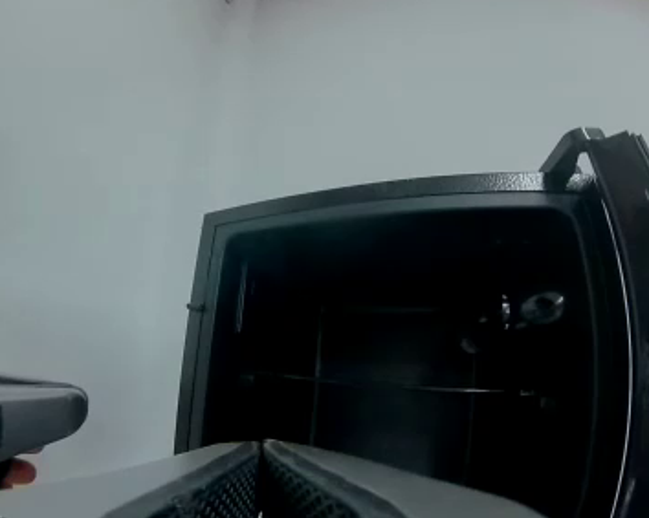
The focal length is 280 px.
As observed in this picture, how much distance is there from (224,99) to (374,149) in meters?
0.662

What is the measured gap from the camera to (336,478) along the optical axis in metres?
0.069

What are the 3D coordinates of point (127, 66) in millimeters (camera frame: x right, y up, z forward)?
(-542, 613, 627)

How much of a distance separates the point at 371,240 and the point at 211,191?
69.3 cm

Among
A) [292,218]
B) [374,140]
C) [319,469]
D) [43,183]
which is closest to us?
[319,469]

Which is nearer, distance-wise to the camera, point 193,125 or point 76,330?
point 76,330

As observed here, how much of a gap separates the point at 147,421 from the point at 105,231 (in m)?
0.527

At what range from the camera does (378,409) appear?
1.538ft

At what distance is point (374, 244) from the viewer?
0.315 meters

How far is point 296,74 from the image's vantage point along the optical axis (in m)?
0.947

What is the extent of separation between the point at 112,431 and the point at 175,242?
0.579 metres

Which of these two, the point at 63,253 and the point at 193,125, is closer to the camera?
the point at 63,253

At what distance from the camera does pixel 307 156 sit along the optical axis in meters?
0.793

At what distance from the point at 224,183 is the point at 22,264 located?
610mm

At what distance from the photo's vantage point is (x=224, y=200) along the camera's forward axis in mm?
812

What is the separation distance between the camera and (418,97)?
0.765 m

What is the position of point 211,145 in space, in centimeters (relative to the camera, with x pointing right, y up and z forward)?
(-38.0, 41.7, 90.8)

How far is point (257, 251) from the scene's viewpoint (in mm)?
333

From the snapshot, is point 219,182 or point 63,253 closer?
point 63,253

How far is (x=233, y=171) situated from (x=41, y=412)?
2.847 feet

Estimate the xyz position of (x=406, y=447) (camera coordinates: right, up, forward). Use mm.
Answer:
(162, -328, 430)

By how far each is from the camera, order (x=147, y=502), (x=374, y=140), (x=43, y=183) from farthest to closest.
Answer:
1. (x=374, y=140)
2. (x=43, y=183)
3. (x=147, y=502)

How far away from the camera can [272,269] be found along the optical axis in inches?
15.14
